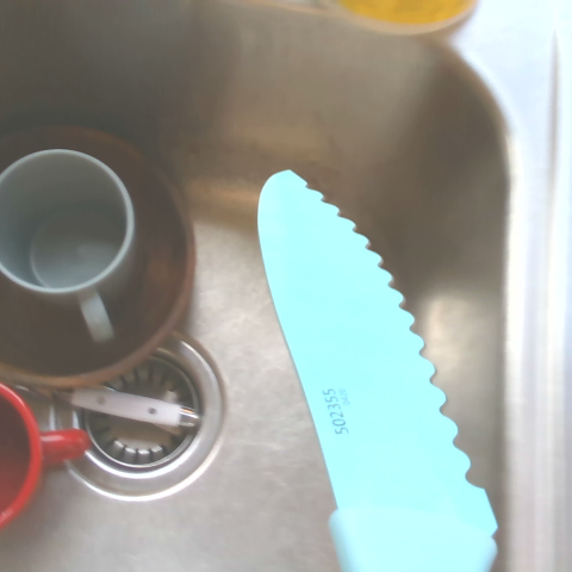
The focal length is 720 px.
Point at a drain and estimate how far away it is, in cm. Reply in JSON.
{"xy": [134, 439], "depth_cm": 50.5}
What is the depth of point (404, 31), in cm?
36.7
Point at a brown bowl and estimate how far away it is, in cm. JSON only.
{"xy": [48, 346], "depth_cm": 47.8}
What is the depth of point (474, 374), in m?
0.359
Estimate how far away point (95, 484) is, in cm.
48.4
